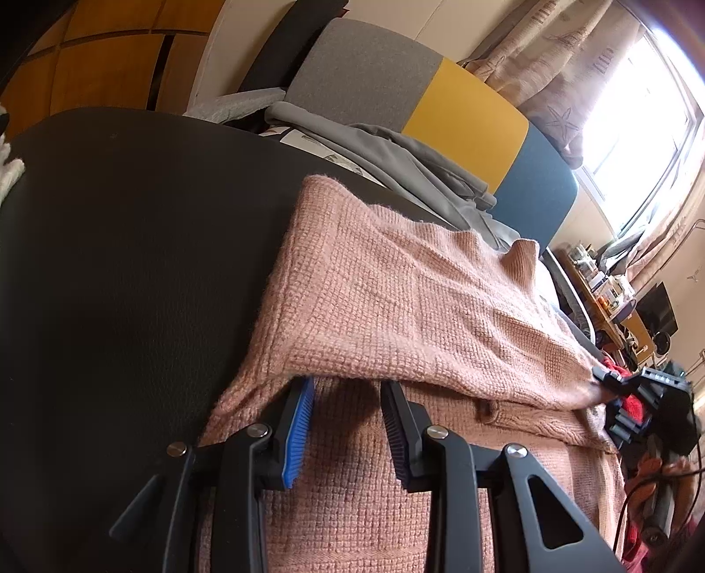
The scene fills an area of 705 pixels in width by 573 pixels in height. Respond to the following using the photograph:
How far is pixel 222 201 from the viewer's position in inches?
7.04

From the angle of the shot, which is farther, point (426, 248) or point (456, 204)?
point (456, 204)

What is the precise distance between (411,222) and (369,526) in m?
0.243

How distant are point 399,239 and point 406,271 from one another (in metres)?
0.039

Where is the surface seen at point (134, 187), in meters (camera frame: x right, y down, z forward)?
(-0.165, -0.092, 0.146)

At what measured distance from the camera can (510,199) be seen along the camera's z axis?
762mm

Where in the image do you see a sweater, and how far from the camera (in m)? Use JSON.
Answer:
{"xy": [396, 287], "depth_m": 0.166}

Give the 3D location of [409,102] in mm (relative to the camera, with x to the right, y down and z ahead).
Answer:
(186, -603, 617)

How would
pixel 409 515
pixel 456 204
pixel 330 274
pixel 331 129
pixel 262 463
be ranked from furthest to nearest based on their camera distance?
pixel 456 204 > pixel 331 129 > pixel 330 274 > pixel 409 515 > pixel 262 463

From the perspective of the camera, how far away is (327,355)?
0.350 ft

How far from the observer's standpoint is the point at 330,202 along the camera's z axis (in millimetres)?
174

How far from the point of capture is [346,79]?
590 millimetres

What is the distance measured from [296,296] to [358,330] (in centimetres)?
3.3

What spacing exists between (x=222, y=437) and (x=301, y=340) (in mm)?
52

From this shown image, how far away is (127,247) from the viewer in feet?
0.389

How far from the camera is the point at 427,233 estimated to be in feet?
0.803

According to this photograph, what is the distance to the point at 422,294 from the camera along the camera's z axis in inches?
6.98

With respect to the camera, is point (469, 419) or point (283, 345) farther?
point (469, 419)
